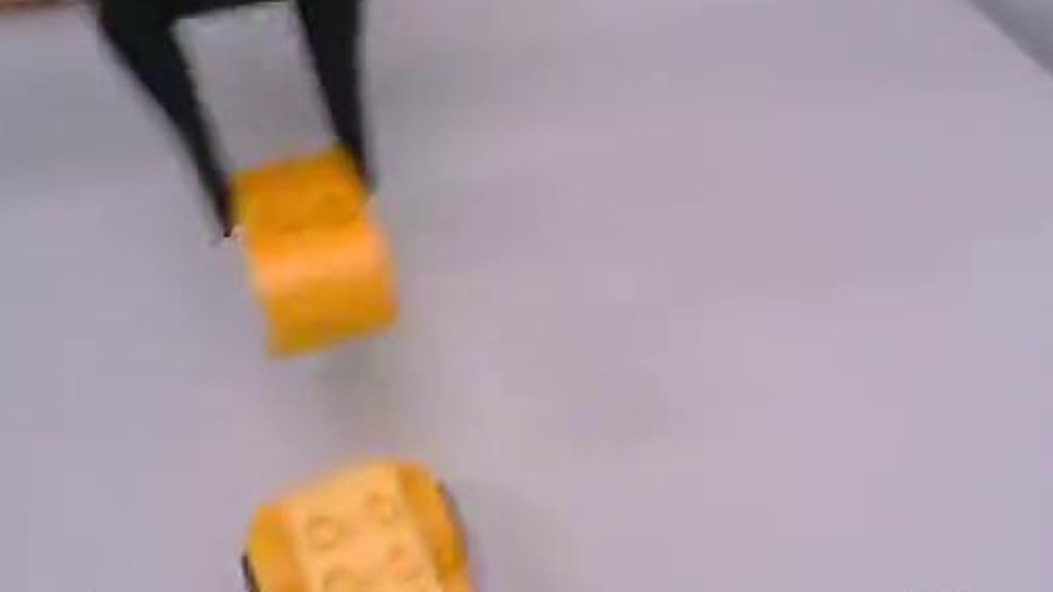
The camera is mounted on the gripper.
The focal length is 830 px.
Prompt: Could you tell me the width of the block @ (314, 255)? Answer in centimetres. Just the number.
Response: 3.2

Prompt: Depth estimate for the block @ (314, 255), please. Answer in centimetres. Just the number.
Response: 19.4

